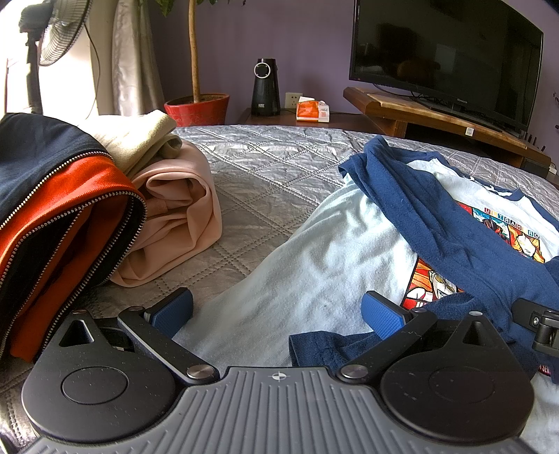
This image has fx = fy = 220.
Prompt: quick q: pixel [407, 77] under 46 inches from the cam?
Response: yes

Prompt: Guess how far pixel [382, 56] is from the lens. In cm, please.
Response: approx. 67.8 centimetres

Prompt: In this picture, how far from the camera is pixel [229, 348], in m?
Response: approx. 0.097 metres

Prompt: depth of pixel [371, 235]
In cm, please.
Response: approx. 15.3 centimetres

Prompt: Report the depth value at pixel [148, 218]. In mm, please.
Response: approx. 131 millimetres

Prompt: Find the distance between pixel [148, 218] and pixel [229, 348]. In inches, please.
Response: approx. 3.7 inches

